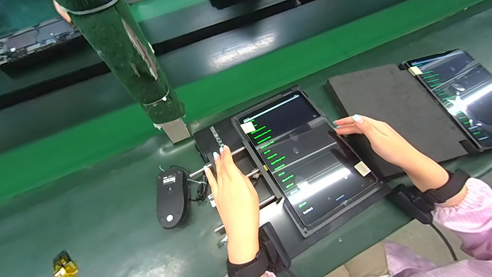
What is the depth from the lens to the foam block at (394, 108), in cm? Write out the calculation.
Edges: (357, 71), (401, 173)
Real span parallel to the image plane ≈ 25.4 cm
Span in pixels = sqrt((401 - 357)^2 + (173 - 71)^2) = 111 px
Focal length ≈ 210 px
Depth = focal length * real span / span in pixels = 210 * 25.4 / 111 = 48.1 cm
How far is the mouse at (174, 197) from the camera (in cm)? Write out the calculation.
Edges: (172, 166), (172, 228)
Real span parallel to the image plane ≈ 12.1 cm
Span in pixels = 228 - 166 = 62 px
Depth = focal length * real span / span in pixels = 210 * 12.1 / 62 = 41.0 cm
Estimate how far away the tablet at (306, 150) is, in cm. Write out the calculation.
Edges: (269, 103), (344, 206)
Real span parallel to the image plane ≈ 26.2 cm
Span in pixels = sqrt((344 - 269)^2 + (206 - 103)^2) = 127 px
Depth = focal length * real span / span in pixels = 210 * 26.2 / 127 = 43.3 cm
